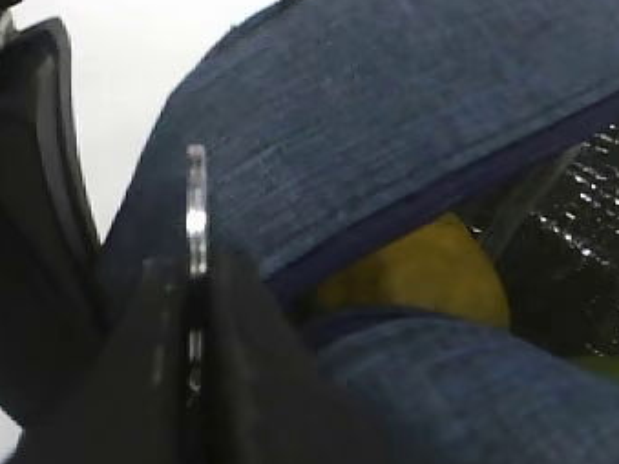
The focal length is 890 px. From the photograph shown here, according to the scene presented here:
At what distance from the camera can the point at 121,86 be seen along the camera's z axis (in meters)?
0.532

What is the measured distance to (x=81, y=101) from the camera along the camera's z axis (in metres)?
0.511

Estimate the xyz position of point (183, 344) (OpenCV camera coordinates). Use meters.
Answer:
(-0.014, 0.012, 0.097)

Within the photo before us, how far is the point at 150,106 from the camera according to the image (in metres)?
0.523

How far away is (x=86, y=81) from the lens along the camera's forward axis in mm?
527

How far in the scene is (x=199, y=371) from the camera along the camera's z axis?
0.110 m

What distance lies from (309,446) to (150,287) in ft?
0.113

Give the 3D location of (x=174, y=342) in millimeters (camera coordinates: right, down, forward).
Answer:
(-14, 12, 94)

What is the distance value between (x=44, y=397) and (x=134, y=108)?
365 mm

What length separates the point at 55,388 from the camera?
0.171m

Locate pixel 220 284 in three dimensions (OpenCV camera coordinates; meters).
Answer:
(-0.011, 0.006, 0.107)

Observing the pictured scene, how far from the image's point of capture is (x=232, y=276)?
109 mm

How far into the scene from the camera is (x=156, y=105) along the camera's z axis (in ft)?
1.727

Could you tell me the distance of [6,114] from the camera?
0.490ft
